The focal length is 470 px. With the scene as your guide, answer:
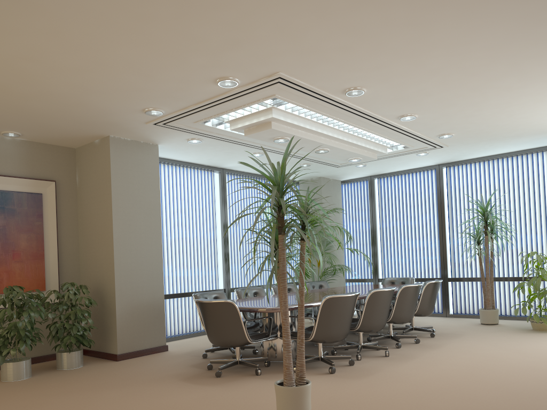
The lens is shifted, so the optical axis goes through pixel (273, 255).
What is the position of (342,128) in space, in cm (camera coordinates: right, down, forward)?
(97, -178, 662)

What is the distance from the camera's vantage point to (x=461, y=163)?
29.8 feet

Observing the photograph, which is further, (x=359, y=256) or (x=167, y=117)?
(x=359, y=256)

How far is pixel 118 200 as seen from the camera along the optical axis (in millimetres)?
6410

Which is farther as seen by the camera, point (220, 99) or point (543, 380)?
point (220, 99)

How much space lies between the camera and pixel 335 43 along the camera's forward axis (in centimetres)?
394

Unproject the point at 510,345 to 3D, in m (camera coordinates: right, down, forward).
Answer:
(3.13, 1.20, 6.22)

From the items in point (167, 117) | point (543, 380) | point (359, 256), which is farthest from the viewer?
point (359, 256)

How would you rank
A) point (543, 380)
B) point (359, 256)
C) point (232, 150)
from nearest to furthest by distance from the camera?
1. point (543, 380)
2. point (232, 150)
3. point (359, 256)

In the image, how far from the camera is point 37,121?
5.64 meters

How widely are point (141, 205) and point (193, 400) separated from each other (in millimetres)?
3341

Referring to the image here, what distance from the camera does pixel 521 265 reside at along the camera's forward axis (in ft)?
28.0

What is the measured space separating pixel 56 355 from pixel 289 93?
4287 mm

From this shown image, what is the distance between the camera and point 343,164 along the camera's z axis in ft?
29.2

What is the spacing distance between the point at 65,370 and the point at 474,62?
225 inches

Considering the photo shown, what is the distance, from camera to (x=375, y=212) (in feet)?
33.8

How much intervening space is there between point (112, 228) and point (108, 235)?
0.13m

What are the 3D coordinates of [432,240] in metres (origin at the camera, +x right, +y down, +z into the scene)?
(3.24, -0.30, 9.59)

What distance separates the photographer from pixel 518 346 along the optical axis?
20.1ft

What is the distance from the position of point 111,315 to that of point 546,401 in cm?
511

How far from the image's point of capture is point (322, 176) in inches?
402

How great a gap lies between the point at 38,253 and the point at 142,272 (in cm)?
141

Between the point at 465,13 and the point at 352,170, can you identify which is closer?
the point at 465,13
